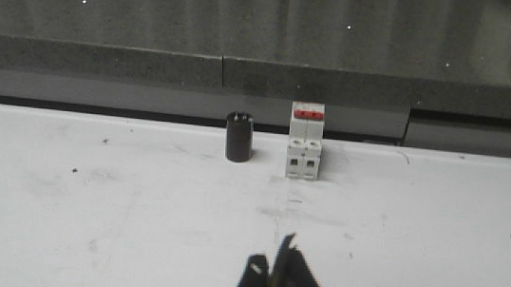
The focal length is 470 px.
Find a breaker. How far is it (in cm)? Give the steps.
Position in the image: (305, 141)
Edge pixels: (301, 179), (309, 102)
Apparent size = sqrt((309 - 301)**2 + (179 - 102)**2) = 77 px
Real size ~ 8.4 cm
Distance = focal length * real size / apparent size = 470 * 8.4 / 77 = 51.3 cm
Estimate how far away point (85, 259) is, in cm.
39.2
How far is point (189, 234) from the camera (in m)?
0.427
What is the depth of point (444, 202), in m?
0.492
